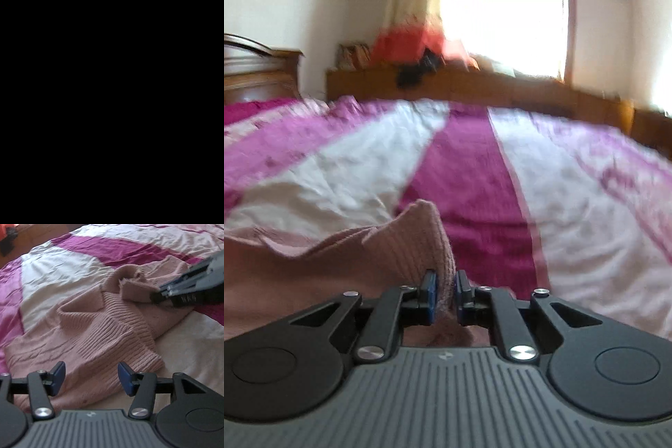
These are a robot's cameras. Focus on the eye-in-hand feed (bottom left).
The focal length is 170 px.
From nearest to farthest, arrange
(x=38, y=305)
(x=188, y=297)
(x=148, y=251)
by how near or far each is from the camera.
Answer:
1. (x=188, y=297)
2. (x=38, y=305)
3. (x=148, y=251)

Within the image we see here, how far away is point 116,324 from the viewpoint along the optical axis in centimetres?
22.8

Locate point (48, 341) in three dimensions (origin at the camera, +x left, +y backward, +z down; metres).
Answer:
(0.115, -0.284, 0.011)

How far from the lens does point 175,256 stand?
40.8cm

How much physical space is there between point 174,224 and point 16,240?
2.018 metres

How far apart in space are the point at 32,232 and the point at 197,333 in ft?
7.704

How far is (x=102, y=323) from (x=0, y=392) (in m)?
0.184

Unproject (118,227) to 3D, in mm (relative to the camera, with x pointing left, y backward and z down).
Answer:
(-57, -790, -608)

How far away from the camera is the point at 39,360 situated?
0.255 metres

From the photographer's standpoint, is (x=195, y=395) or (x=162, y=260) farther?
(x=162, y=260)

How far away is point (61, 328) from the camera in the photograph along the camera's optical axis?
0.959 feet

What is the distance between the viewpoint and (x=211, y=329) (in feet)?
0.671

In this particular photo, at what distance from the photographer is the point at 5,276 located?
0.842 meters

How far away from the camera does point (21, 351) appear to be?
286 millimetres

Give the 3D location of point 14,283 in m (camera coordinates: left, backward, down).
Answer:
(0.451, -0.641, -0.241)

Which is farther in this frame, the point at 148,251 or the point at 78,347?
the point at 148,251

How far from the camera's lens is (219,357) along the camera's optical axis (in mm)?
177

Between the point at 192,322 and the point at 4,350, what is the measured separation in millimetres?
361

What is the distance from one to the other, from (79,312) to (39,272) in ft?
1.590

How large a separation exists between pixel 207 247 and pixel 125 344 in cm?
43.3

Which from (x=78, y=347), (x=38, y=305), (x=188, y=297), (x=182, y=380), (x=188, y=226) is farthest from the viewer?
(x=188, y=226)

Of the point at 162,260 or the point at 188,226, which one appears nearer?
the point at 162,260

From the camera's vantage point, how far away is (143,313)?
9.55 inches
